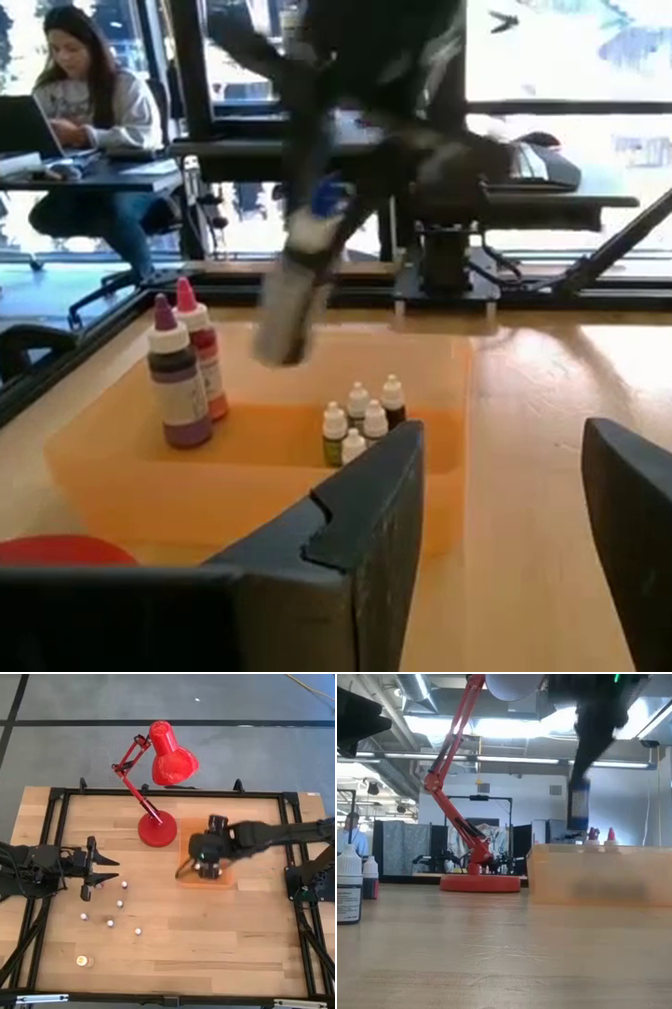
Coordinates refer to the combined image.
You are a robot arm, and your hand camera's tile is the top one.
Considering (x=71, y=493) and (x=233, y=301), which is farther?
(x=233, y=301)

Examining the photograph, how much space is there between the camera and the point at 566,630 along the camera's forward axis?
11.97 inches

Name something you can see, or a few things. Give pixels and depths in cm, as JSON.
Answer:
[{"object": "person", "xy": [86, 84], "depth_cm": 265.7}]

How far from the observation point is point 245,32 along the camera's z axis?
1.080 ft

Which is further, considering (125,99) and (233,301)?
(125,99)

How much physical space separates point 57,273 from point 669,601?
153.16 inches

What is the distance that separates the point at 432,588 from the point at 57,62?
9.169 ft

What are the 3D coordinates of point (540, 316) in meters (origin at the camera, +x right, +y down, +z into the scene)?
(0.247, -0.024, 0.702)

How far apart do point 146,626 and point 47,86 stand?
300.4 centimetres

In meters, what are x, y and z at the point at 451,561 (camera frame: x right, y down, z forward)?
(0.070, 0.137, 0.359)

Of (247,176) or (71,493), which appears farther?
(247,176)

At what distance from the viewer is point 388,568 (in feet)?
0.240

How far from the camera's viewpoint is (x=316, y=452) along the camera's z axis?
0.476m

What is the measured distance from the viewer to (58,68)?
263.0 cm

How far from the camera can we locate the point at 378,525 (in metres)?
0.067

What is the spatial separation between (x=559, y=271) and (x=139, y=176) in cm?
162.7

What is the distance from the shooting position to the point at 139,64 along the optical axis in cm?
336.7

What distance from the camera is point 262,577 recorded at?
0.040 meters
